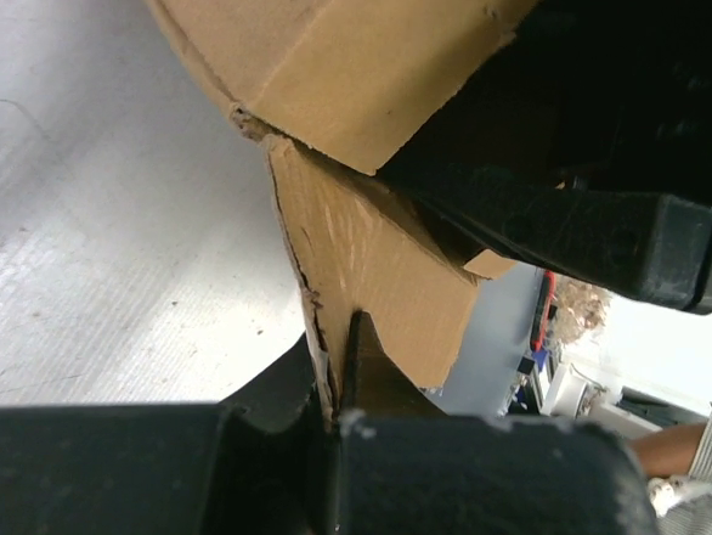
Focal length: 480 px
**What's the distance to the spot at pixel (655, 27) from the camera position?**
11.1 centimeters.

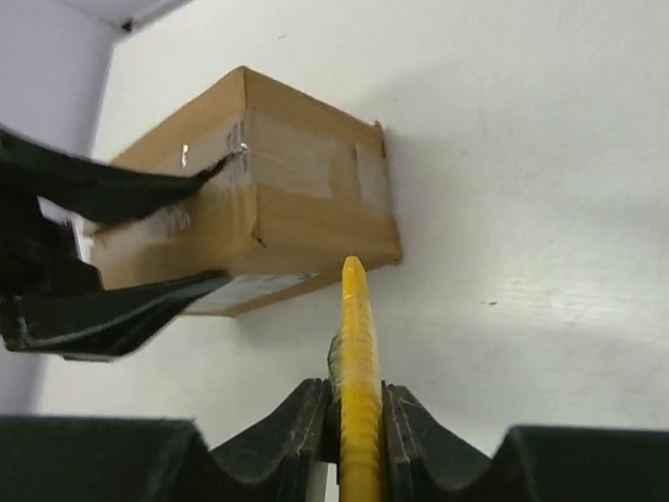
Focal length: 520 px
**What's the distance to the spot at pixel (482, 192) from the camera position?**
31.0 centimeters.

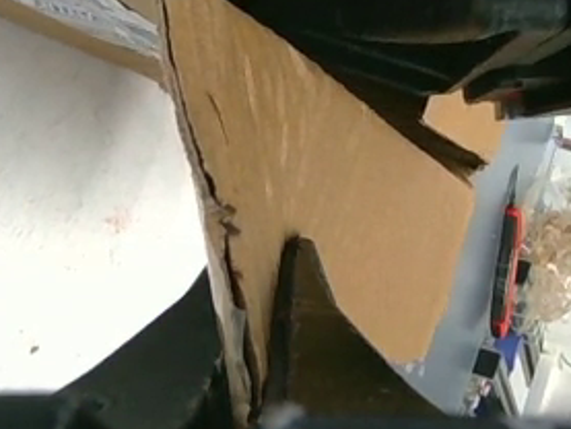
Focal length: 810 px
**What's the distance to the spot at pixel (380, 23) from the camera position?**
12.3 centimeters.

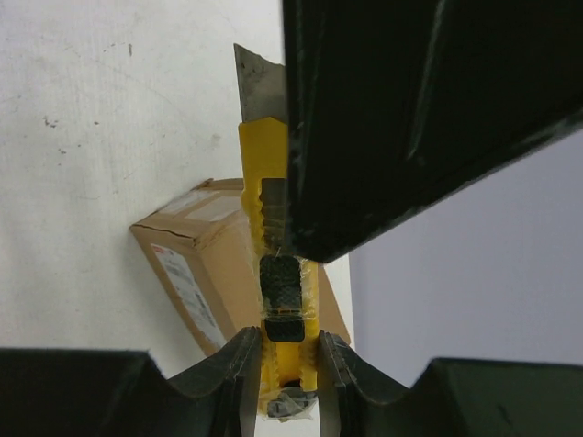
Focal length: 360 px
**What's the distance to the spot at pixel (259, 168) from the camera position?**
10.2 centimeters.

